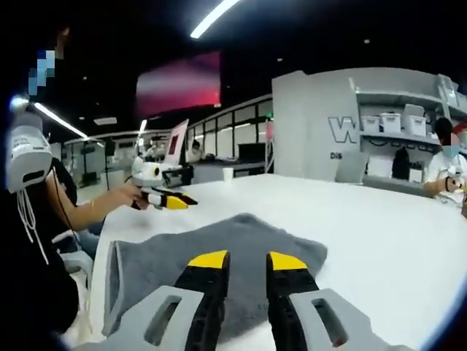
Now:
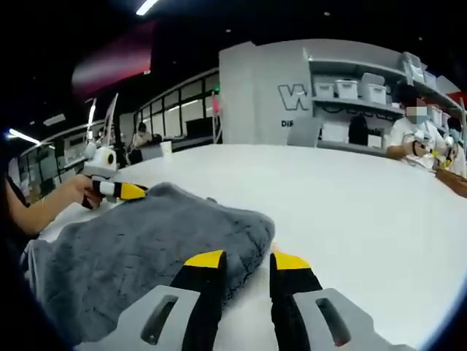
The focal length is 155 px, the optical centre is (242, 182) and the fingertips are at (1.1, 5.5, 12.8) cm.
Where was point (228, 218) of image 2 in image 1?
[298, 244]
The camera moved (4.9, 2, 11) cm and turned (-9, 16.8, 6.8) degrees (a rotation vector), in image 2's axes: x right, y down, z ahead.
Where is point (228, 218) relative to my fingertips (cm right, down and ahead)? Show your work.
In image 1: (298, 244)
Lens distortion: too large to triangulate
Depth by eye ≈ 16.0 cm
Right of the camera = (x − centre x) × depth ÷ focal length = (228 − 242) × 16.0 ÷ 155 = -1.4 cm
Down from the camera = (y − centre y) × depth ÷ focal length = (218 − 182) × 16.0 ÷ 155 = 3.7 cm
Offset = (right, down, depth) − fingertips = (-1.4, 3.7, 16.0) − (1.1, 5.5, 12.8) = (-2.5, -1.8, 3.2) cm
Between the fingers? no
